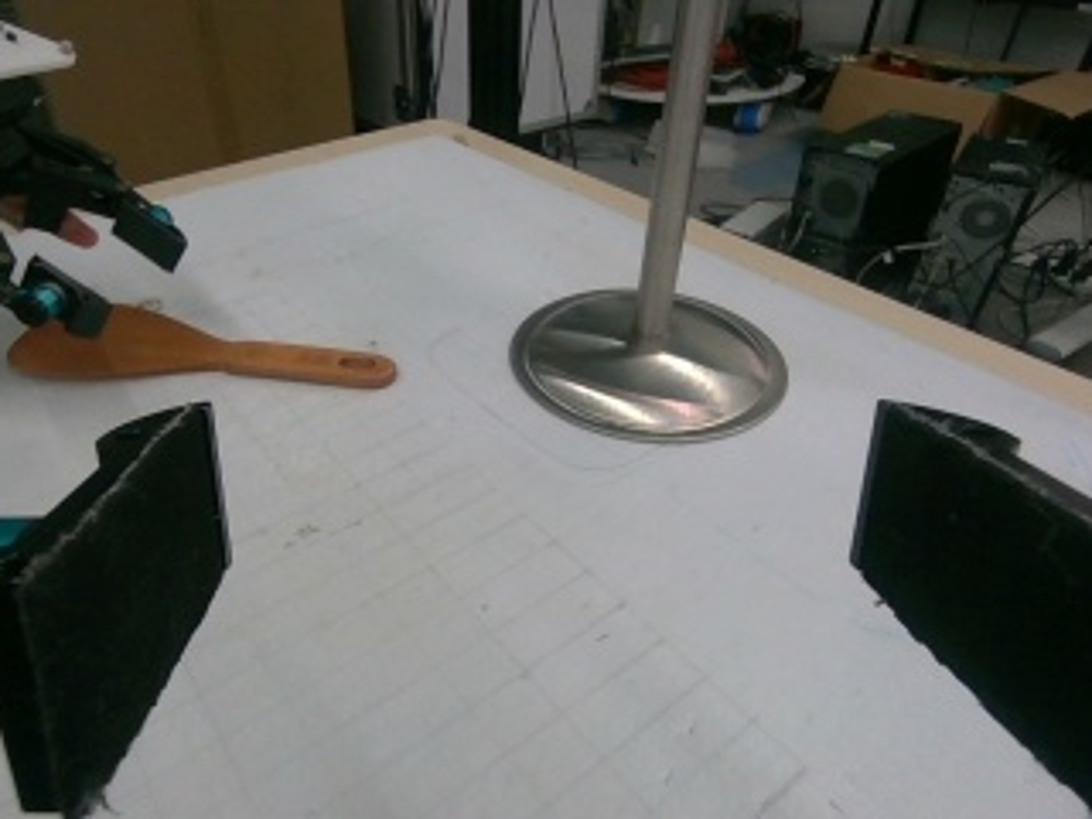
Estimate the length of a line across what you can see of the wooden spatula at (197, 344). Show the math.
Actual size: about 19.0 cm
Edges: (19, 339), (339, 349)
Apparent size = sqrt((339 - 19)^2 + (349 - 339)^2) = 320 px
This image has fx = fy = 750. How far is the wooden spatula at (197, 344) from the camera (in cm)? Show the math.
Distance = focal length * actual size / apparent size = 750 * 19.0 / 320 = 44.5 cm
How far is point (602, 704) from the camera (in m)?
0.245
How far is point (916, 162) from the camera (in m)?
1.579
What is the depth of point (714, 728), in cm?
23.8
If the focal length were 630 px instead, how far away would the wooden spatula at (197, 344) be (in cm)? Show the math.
Distance = focal length * actual size / apparent size = 630 * 19.0 / 320 = 37.4 cm
